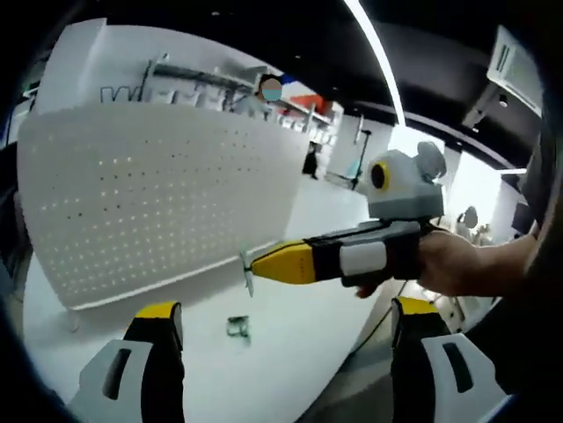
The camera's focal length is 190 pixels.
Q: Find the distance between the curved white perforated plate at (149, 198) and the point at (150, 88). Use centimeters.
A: 193.5
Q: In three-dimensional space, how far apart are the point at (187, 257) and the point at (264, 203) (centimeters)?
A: 24.8
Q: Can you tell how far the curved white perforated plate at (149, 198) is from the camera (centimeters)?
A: 26.4
